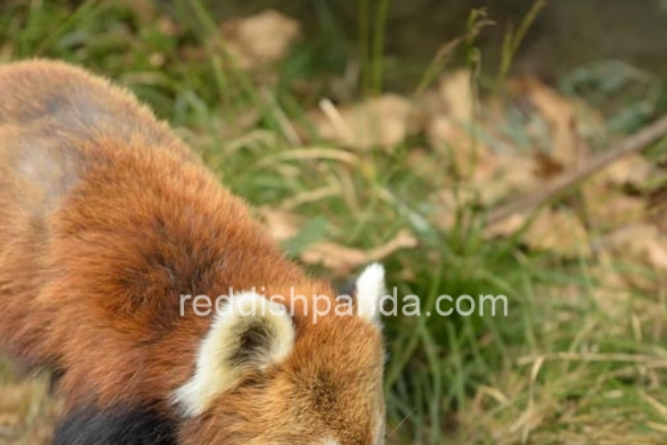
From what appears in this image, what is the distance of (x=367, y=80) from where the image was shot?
12.0m

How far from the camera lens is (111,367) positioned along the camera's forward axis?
6772mm

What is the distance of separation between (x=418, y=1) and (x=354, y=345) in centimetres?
569

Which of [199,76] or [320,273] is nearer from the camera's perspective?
[320,273]

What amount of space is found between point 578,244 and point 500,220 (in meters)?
0.30

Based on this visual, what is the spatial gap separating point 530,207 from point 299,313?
363 cm

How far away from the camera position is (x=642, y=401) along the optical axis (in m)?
8.94

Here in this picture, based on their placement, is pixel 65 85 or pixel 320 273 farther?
pixel 320 273

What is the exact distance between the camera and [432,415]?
9.49 meters

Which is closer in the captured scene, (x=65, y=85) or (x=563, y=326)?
(x=65, y=85)

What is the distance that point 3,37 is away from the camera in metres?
12.3

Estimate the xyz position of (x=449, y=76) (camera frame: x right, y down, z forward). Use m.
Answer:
(0.50, -0.63, 12.33)

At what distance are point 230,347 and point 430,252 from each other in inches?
149

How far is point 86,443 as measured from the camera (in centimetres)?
677

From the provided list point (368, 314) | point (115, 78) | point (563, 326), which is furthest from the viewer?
point (115, 78)

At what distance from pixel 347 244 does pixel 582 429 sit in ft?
4.91

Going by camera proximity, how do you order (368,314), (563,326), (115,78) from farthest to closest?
1. (115,78)
2. (563,326)
3. (368,314)

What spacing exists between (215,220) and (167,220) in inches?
7.1

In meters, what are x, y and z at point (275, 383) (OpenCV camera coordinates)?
(-0.14, 0.38, 6.66)

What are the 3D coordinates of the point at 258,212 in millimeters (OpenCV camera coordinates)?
(-257, -34, 9733)

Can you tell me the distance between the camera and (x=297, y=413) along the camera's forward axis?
6.66 meters

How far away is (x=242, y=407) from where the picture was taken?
6.65 m

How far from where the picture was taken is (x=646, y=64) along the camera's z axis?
38.7ft
